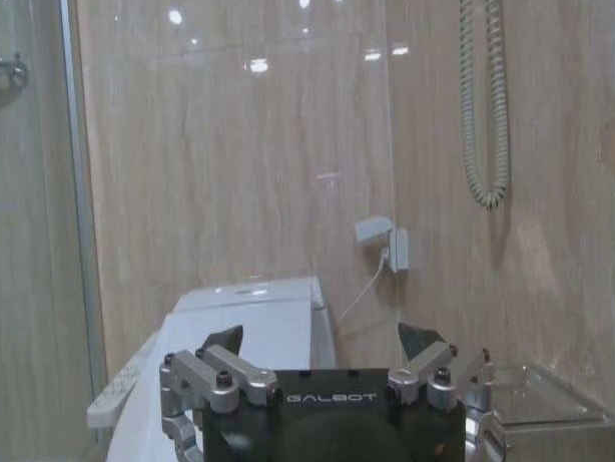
the depth at the surface at (217, 95)?
103.1 cm.
For this image, determine the depth of the surface at (203, 232).
104.2 cm.
How far is the surface at (282, 75) from where the picture was taken?
102.3 cm.
How much distance separates the camera from the surface at (87, 77)?
103.8 cm.
How far from the surface at (383, 346) is the surface at (67, 306)?
98.8 cm.
depth from camera for the surface at (174, 84)
103.5 cm.
In this picture, how far from the camera is the surface at (383, 346)?
103.4 cm.
Estimate the distance between the camera and the surface at (67, 306).
100.5 cm.
